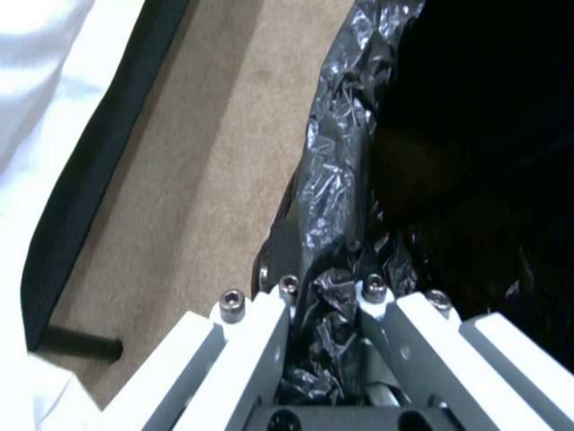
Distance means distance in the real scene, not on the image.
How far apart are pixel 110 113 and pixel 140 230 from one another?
0.239 metres

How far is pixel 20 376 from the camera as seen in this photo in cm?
15.1

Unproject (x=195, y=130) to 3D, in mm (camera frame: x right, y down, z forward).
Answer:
(-179, -123, 580)

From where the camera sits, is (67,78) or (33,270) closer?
(67,78)

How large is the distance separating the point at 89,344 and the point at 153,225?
177 millimetres

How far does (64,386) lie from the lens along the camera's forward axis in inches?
7.40

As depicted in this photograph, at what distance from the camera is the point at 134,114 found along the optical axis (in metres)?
0.341

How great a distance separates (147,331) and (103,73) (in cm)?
34.4

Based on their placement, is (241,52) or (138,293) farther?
(241,52)

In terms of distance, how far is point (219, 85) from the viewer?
24.18 inches

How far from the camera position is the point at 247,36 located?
25.82 inches

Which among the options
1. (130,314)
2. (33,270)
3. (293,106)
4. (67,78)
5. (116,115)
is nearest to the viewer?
(67,78)

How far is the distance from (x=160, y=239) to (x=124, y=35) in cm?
33.0

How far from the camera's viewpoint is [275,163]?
56.3cm

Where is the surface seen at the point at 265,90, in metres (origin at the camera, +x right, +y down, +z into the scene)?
(-0.043, -0.194, 0.614)

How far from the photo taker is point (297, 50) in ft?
2.121

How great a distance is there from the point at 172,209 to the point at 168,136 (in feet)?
0.392

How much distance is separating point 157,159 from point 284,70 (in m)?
0.296

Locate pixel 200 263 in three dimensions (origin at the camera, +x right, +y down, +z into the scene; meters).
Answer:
(-0.147, 0.063, 0.499)

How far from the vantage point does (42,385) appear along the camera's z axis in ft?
0.568

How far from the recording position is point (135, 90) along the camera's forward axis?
33.8cm

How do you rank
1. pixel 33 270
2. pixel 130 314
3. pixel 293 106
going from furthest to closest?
pixel 293 106 → pixel 130 314 → pixel 33 270
